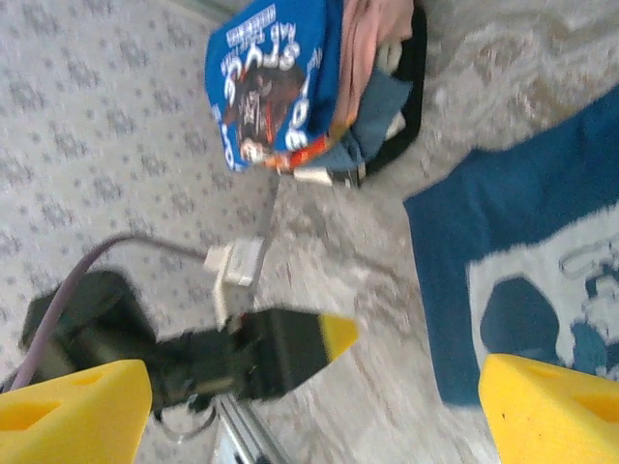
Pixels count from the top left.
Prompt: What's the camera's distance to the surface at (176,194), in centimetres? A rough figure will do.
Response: about 71 cm

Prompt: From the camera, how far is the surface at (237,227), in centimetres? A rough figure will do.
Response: about 78 cm

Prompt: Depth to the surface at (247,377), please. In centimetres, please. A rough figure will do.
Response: about 26 cm

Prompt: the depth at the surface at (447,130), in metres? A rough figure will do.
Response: about 0.41 m

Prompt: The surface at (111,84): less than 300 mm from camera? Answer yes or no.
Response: no

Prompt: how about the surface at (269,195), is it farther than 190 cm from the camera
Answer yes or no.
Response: no

